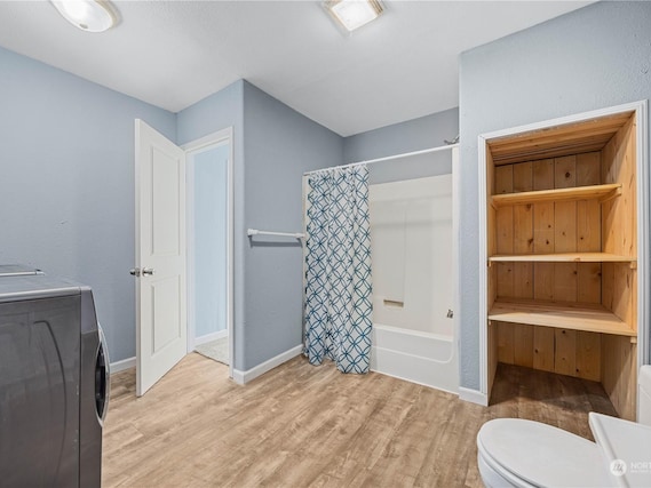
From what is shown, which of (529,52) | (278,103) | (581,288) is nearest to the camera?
(529,52)

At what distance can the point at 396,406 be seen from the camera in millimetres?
1824

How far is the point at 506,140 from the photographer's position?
1738 millimetres

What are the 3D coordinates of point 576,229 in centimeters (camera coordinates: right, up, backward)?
(181, 11, -204)

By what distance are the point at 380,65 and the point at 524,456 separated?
89.1 inches

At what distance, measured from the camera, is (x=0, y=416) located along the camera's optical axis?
66 centimetres

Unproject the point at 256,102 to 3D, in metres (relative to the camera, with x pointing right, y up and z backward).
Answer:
(-0.55, 1.13, -2.29)

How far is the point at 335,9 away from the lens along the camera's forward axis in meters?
1.53

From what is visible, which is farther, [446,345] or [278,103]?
[278,103]

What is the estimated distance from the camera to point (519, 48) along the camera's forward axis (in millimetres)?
1688

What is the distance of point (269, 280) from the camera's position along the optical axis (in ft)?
7.81

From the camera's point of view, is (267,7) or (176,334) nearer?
(267,7)

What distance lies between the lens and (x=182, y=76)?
2.15 metres

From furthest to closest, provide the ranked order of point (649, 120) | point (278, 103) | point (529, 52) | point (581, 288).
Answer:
point (278, 103), point (581, 288), point (529, 52), point (649, 120)

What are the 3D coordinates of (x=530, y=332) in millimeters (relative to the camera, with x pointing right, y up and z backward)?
(1629, -702, -2253)

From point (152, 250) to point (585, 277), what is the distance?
314cm

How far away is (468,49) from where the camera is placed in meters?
1.84

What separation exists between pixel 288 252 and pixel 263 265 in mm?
329

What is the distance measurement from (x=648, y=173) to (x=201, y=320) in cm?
353

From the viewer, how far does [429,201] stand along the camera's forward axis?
8.95 feet

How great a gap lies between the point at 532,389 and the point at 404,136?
2416 mm

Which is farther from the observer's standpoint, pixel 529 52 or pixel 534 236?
pixel 534 236

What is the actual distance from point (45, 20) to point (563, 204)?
3472mm
